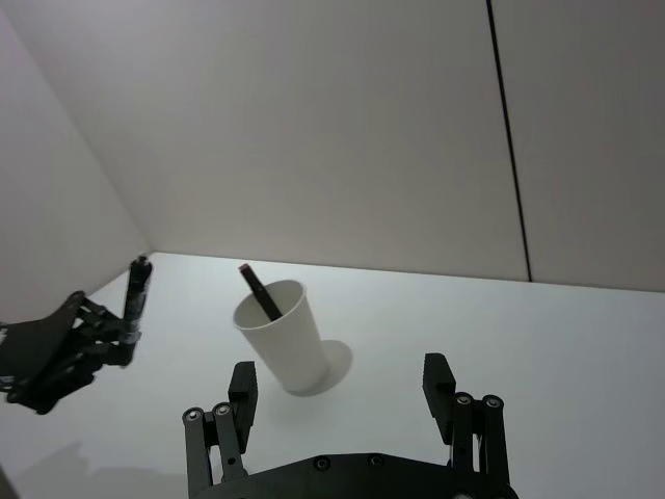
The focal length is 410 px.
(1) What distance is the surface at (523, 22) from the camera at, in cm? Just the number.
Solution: 35.1
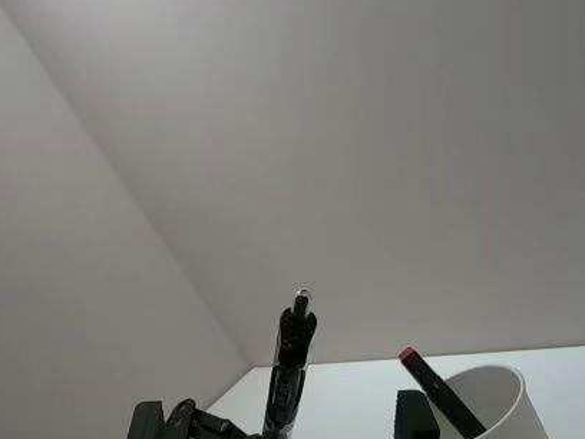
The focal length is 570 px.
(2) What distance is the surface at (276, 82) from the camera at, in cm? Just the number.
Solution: 61.5
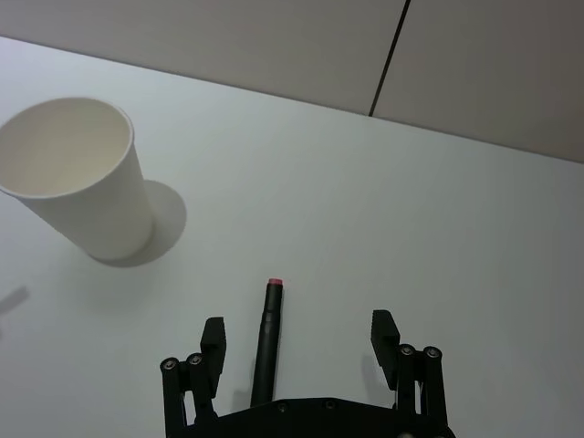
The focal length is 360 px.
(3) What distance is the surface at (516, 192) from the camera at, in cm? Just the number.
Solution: 43.3
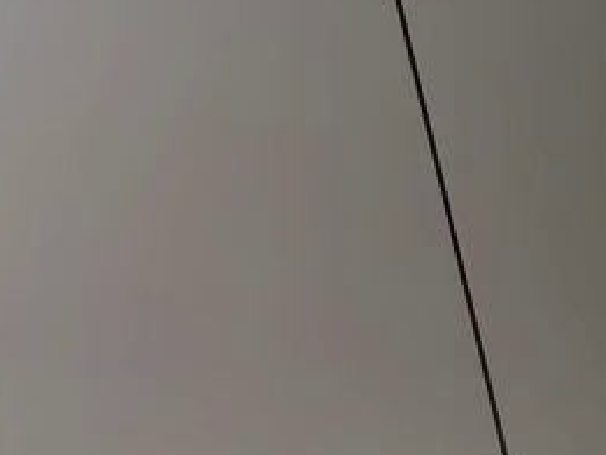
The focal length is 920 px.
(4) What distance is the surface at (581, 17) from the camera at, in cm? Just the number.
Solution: 63.6
